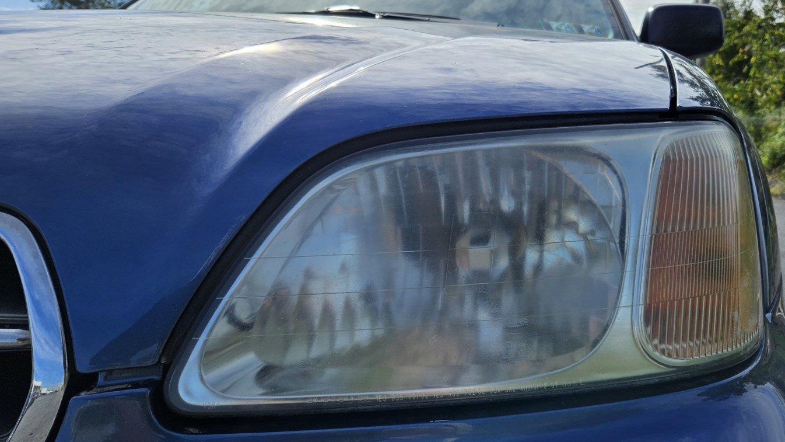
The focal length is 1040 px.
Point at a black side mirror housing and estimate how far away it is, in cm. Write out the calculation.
Location: (685, 28)
Opposite edges: (642, 24), (725, 32)
Size in the image = √((725 - 642)² + (32 - 24)²) = 83 px
Real size ≈ 20.7 cm
Depth = focal length · real size / size in the image = 1040 · 20.7 / 83 = 259.4 cm
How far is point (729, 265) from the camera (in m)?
1.434
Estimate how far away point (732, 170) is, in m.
1.472
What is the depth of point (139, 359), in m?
1.271
